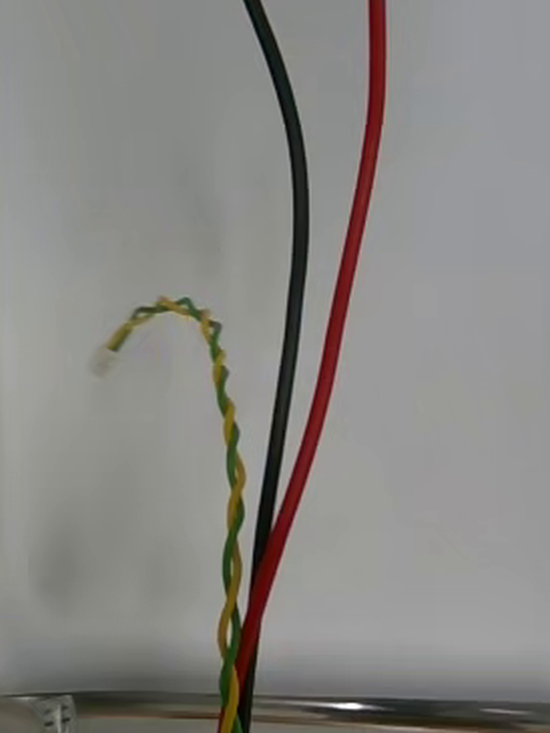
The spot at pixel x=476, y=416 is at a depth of 6.5 in.
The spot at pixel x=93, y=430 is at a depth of 6.6 in.
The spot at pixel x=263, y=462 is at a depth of 6.5 in.
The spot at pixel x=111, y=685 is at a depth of 7.3 in.
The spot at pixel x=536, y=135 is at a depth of 6.0 in.
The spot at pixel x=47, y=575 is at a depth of 7.0 in.
